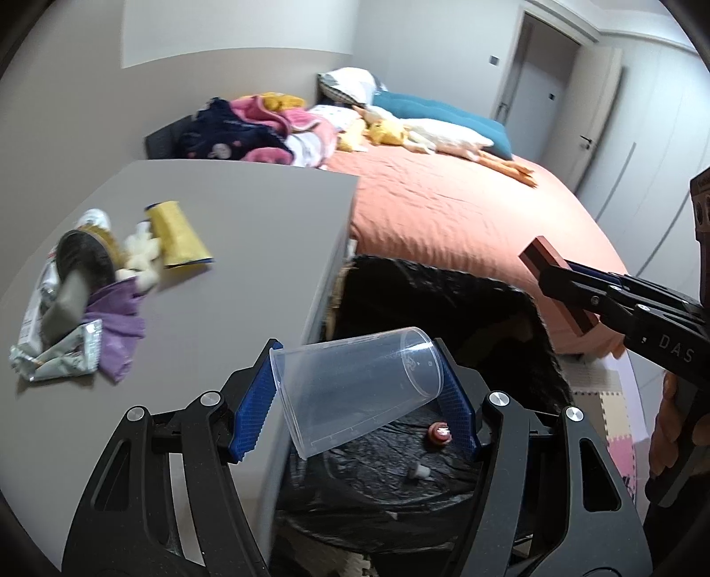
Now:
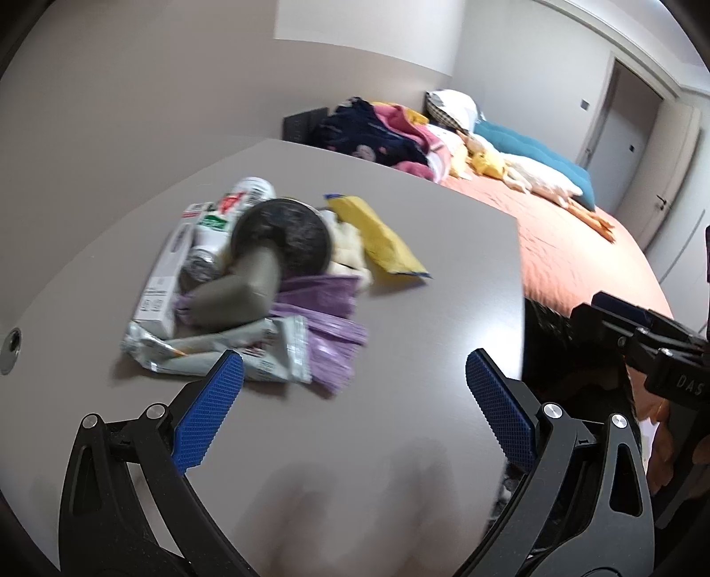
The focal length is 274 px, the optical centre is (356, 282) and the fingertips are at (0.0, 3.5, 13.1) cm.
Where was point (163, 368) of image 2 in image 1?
[35, 377]
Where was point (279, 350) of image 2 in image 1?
[84, 349]
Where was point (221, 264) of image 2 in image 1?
[56, 290]
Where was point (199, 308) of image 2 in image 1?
[44, 328]
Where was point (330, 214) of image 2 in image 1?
[145, 224]
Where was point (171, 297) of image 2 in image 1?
[35, 323]
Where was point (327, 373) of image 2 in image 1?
[111, 364]
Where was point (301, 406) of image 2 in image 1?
[98, 393]
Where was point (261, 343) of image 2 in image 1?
[79, 346]
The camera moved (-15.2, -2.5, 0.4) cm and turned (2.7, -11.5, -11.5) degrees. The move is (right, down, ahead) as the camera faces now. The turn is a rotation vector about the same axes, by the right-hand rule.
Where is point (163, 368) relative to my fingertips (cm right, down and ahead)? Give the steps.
In image 1: (35, 377)
Lens distortion: large, but it has little effect on this depth
Corrected for the turn = (35, 377) rotated by (-2.7, 11.5, 11.5) degrees = (129, 323)
Disparity in y = 323 - 368 = -45 px
Pixels from centre = 323 - 282 = 41 px
Depth = (focal length · move down - pixels from centre · move ahead) / disparity = (274 · (-2.5) - 41 · 0.4) / (-45) = (-685 - 16.4) / (-45) = -701.4 / (-45) = 15.6 cm
Right of the camera ≈ -14.1 cm
Down from the camera ≈ 6.3 cm
Offset = (right, down, depth) - fingertips = (-14.1, 6.3, 15.6) - (0.0, 3.5, 13.1) = (-14.1, 2.8, 2.5) cm
Between the fingers? no
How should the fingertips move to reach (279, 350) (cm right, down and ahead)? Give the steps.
In image 1: (84, 349)
Lens distortion: too large to triangulate
Estimated depth ≈ 17.2 cm
Right of the camera ≈ -5.1 cm
Down from the camera ≈ 4.5 cm
Offset = (right, down, depth) - fingertips = (-5.1, 4.5, 17.2) - (0.0, 3.5, 13.1) = (-5.1, 1.0, 4.1) cm
Between the fingers? no
